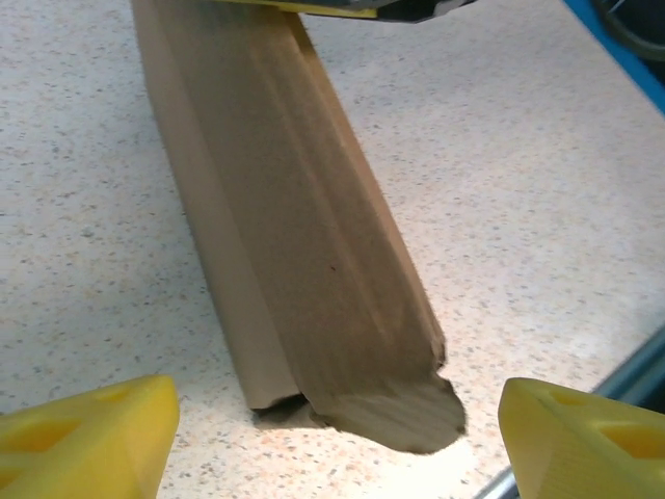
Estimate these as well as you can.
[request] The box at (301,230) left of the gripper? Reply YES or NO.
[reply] YES
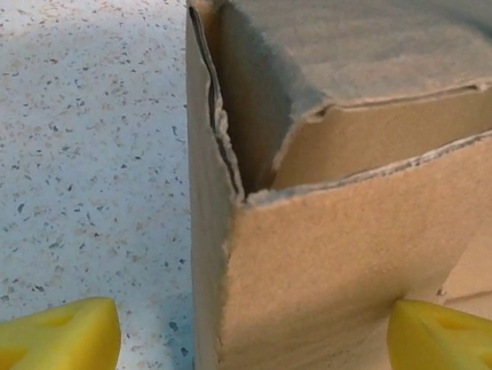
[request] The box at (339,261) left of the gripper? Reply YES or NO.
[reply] NO
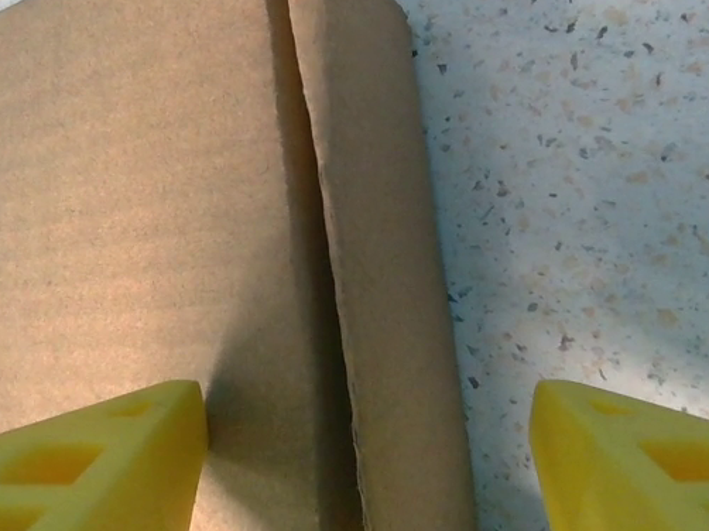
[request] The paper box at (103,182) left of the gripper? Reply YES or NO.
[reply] YES
